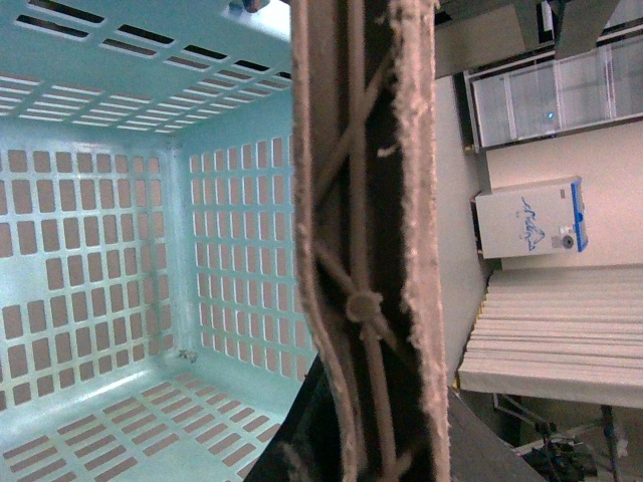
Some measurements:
The distance between the lens and the spot at x=112, y=42 is 18.5 centimeters.
Along the camera's viewing axis, the spot at x=260, y=249 is 30.7 centimeters out.
Of the spot at x=486, y=431 and the spot at x=193, y=304, the more remote from the camera is the spot at x=193, y=304.
